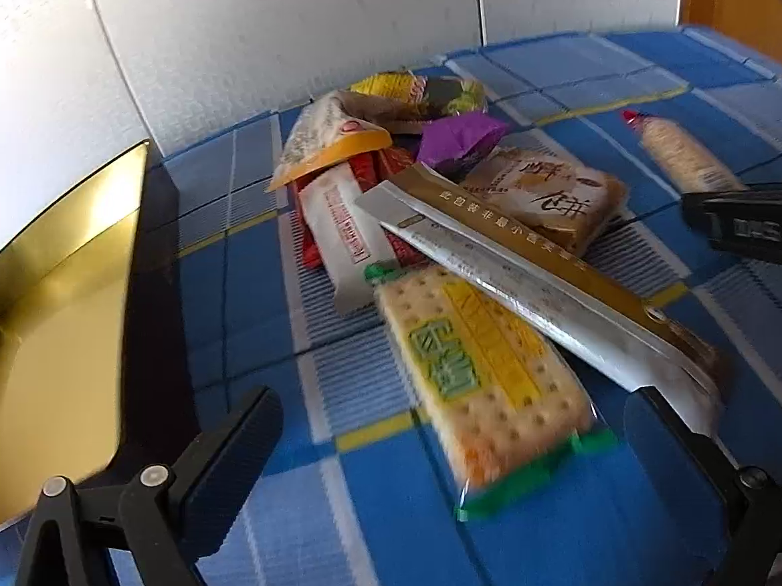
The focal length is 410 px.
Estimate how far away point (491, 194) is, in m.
0.198
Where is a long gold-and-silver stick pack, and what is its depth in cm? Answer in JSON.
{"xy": [523, 282], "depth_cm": 15.0}
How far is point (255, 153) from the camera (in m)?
0.299
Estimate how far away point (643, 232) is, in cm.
19.7
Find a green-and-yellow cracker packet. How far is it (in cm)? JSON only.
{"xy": [490, 369], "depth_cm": 13.8}
